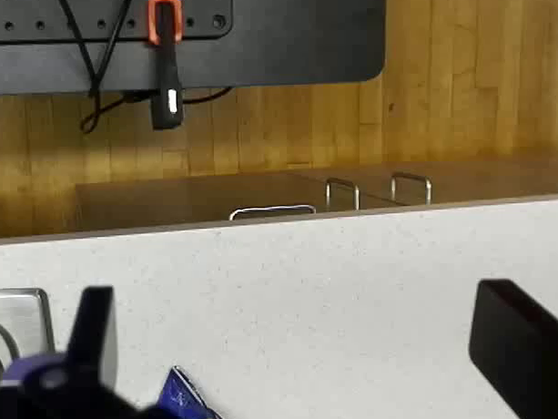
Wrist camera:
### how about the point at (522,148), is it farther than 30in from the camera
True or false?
true

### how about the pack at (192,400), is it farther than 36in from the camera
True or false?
false

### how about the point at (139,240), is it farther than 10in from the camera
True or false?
true

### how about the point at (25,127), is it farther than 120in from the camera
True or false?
false

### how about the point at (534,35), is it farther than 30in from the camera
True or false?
true

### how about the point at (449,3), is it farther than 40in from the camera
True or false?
true

